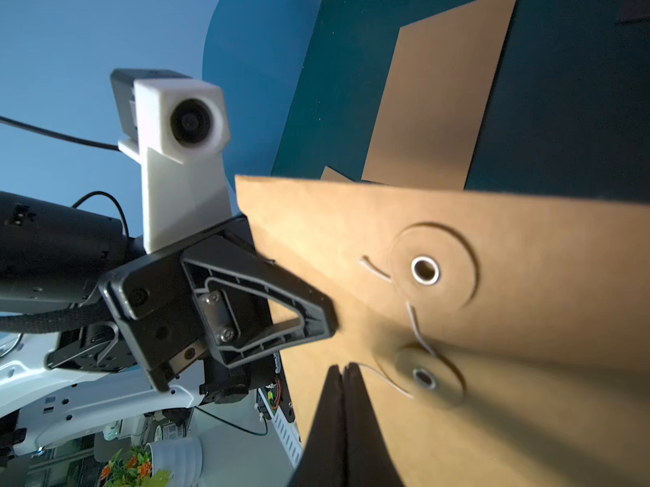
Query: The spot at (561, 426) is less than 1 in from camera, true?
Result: no
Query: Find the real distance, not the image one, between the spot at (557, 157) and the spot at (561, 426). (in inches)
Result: 10.9 in
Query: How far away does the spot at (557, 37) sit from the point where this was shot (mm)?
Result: 259 mm
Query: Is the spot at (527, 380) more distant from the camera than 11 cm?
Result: no
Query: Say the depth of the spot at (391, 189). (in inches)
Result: 2.9 in
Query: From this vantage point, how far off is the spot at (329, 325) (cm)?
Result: 11.3 cm
